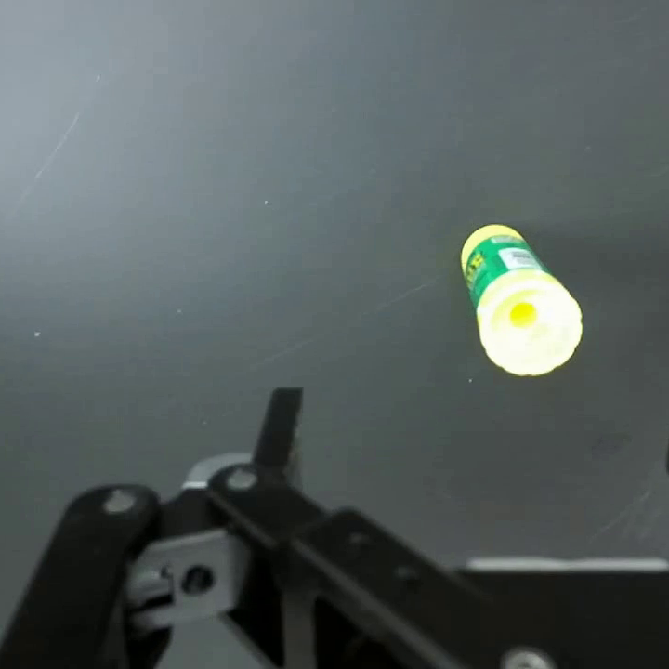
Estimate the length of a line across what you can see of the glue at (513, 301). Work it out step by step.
Real size ≈ 2.8 cm
Edges: (479, 331), (548, 272)
Size in the image = √((548 − 479)² + (331 − 272)²) = 91 px
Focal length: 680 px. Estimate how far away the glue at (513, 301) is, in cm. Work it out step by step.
Distance from the camera = focal length × real size ÷ size in the image = 680 × 2.8 ÷ 91 = 20.9 cm
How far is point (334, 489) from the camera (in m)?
0.366
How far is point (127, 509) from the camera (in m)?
0.105
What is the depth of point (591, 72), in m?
0.292
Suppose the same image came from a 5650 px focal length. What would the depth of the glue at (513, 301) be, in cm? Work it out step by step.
Distance from the camera = focal length × real size ÷ size in the image = 5650 × 2.8 ÷ 91 = 173.8 cm
